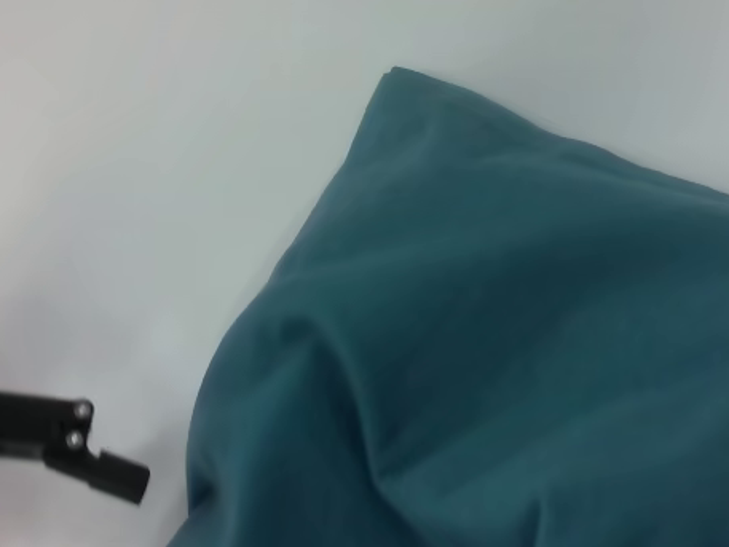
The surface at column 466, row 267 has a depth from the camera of 33 cm.
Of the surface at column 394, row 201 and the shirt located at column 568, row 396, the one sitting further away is the surface at column 394, row 201.
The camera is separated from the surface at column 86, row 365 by 41 cm.
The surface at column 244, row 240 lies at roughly 40 cm from the camera.
